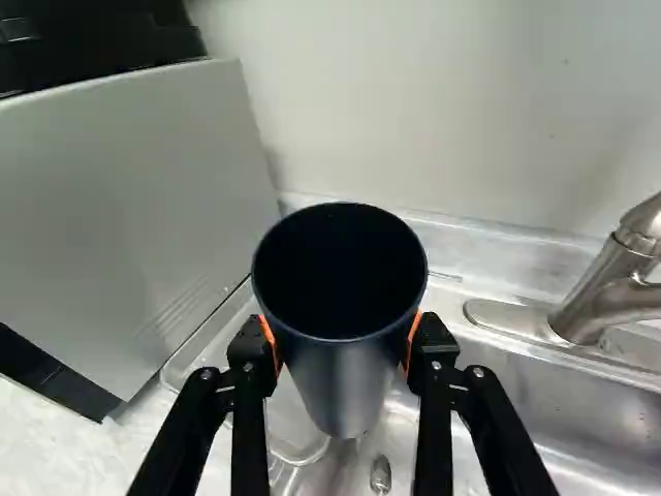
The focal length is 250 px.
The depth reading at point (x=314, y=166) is 45.8cm.
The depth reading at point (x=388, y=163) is 39.9cm.
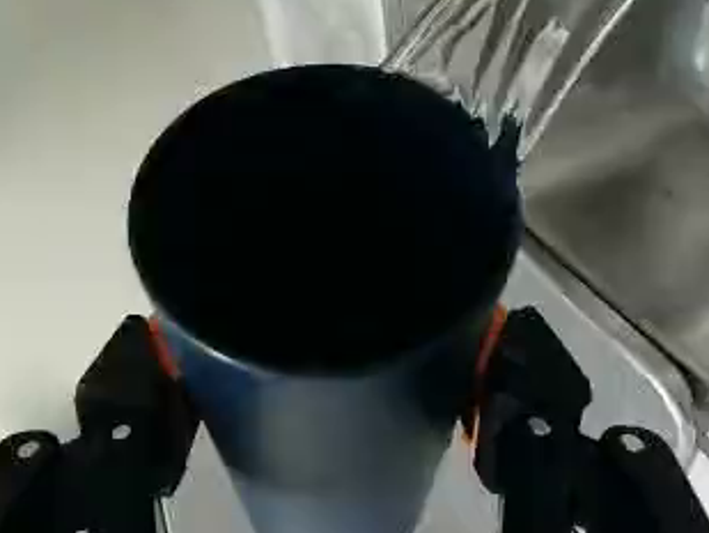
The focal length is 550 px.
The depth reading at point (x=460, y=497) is 48.3cm.
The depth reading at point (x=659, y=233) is 36.1cm.
